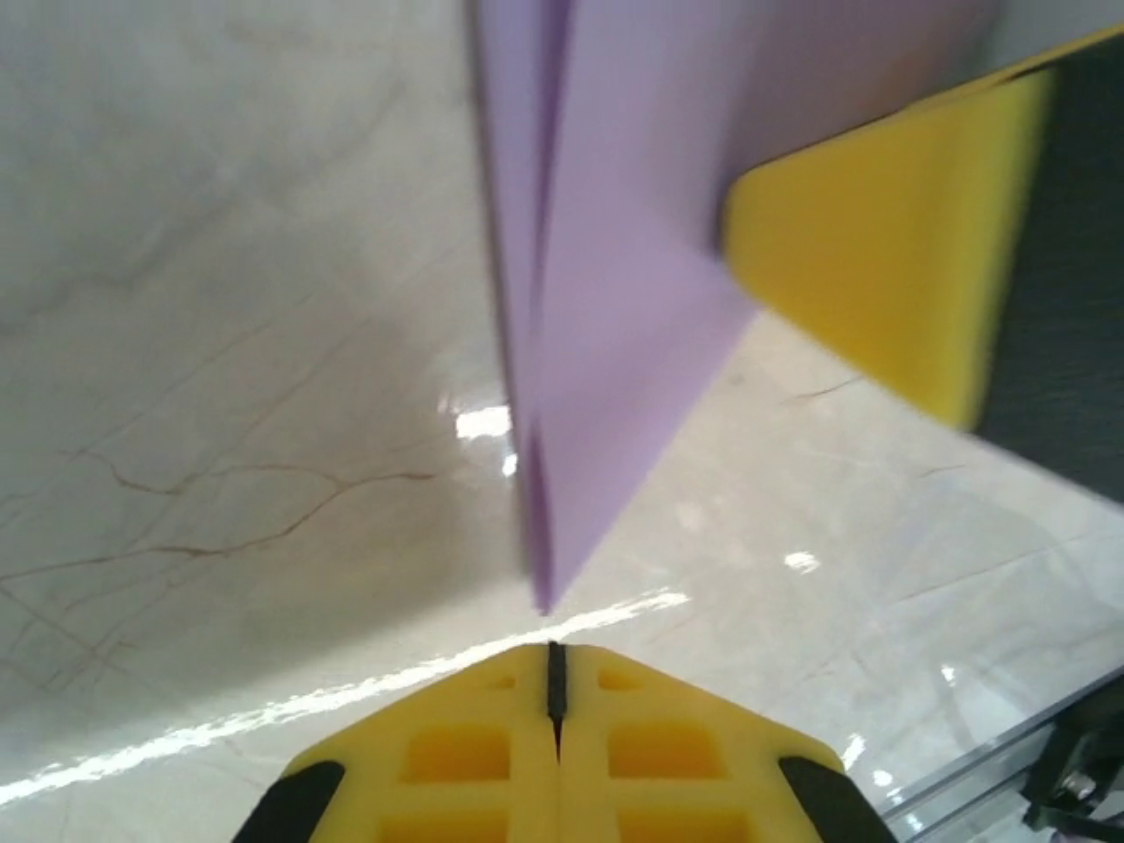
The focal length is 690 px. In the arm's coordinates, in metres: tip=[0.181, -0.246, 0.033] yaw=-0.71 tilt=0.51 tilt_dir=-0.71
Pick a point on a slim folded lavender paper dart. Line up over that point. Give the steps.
Slim folded lavender paper dart: at (606, 266)
Where the gripper would land: (495, 600)
Error right in the image ≈ 0.019 m
Error up in the image ≈ 0.050 m
Image right, in the arm's axes = (cos(yaw), sin(yaw)) = (cos(-0.71), sin(-0.71)) = (0.758, -0.652)
Image up, in the arm's axes = (-sin(yaw), cos(yaw)) = (0.652, 0.758)
Move = error right * image right + error up * image up = 0.019 * (0.758, -0.652) + 0.050 * (0.652, 0.758) = (0.047, 0.026) m
Target = tip + move = (0.181, -0.246) + (0.047, 0.026) = (0.228, -0.220) m
Length of the move = sqrt(0.047^2 + 0.026^2) = 0.054 m
Lined up already (within 0.02 m)? 0.054 >= 0.02, so no
